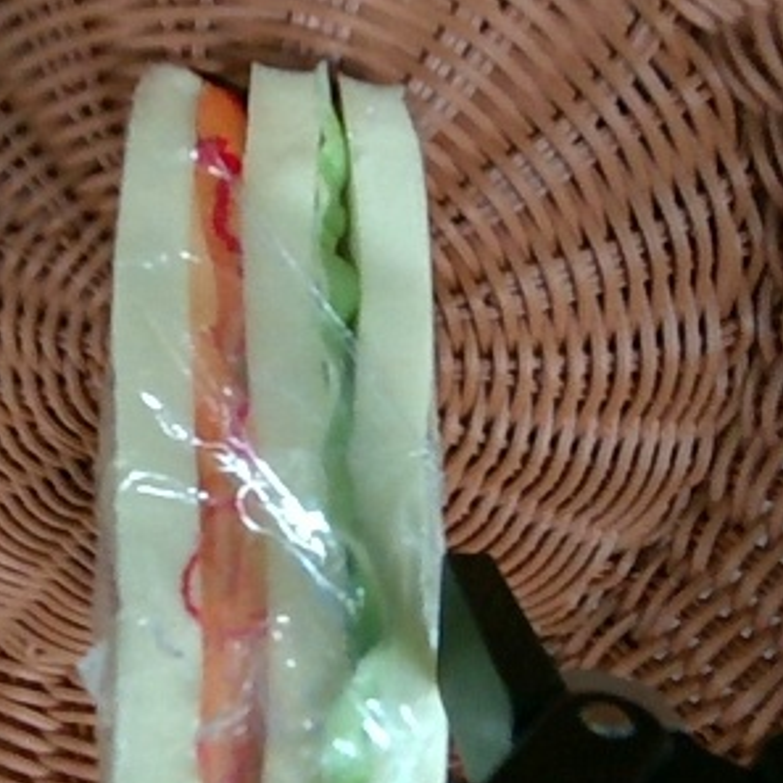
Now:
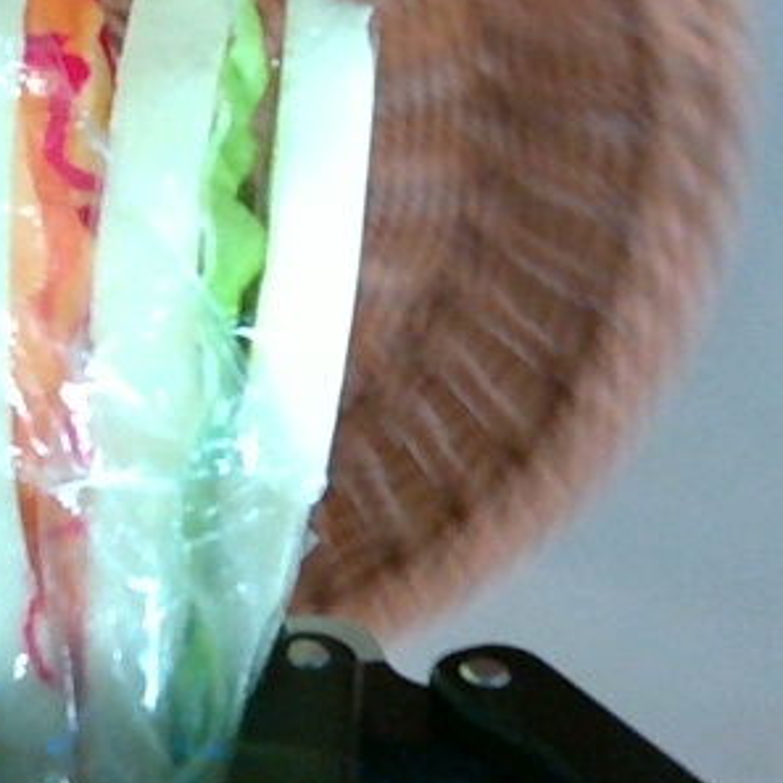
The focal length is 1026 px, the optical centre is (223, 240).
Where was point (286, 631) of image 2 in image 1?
on the gripper
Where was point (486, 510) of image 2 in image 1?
out of view
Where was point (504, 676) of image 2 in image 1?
on the gripper
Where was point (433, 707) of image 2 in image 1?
on the gripper
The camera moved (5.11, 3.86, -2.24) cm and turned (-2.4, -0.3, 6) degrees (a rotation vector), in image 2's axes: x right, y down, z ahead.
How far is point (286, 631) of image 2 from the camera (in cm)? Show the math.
Match in image 1: it moves with the camera, so can't triangulate
Estimated depth ≈ 12.1 cm
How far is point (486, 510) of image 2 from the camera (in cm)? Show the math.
Match in image 1: out of view, so can't triangulate
Estimated depth ≈ 23.6 cm
